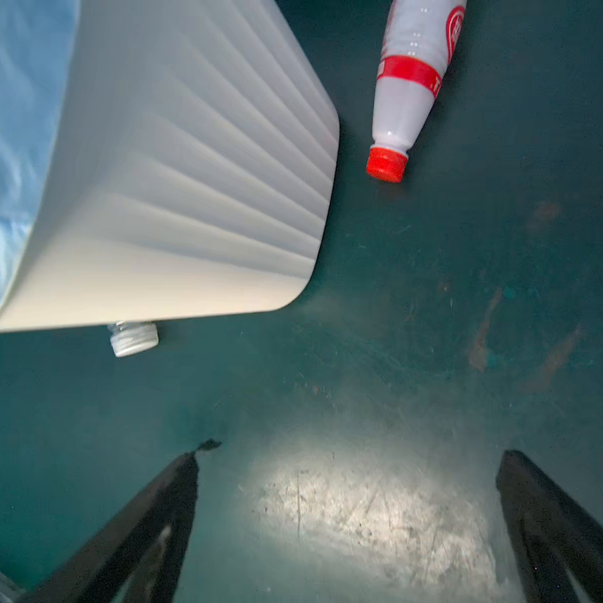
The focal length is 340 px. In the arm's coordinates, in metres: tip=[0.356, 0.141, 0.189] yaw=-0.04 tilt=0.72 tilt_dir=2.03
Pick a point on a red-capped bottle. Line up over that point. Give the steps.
Red-capped bottle: at (413, 78)
Going straight down, the gripper lands at: (429, 384)
Offset right in the picture ≈ 0.004 m
Offset up in the picture ≈ 0.202 m
Picture right, in the arm's axes = (cos(yaw), sin(yaw)) = (cos(-0.04), sin(-0.04)) = (0.999, -0.040)
Picture up, in the arm's axes = (-sin(yaw), cos(yaw)) = (0.040, 0.999)
Move = offset right × picture right + offset up × picture up = 0.004 × (0.999, -0.040) + 0.202 × (0.040, 0.999) = (0.012, 0.202) m
New position = tip + move = (0.356, 0.141) + (0.012, 0.202) = (0.368, 0.343) m
Distance to move = √(0.012² + 0.202²) = 0.202 m
Lined up to begin with (within 0.02 m)? 0.202 ≥ 0.02, so no
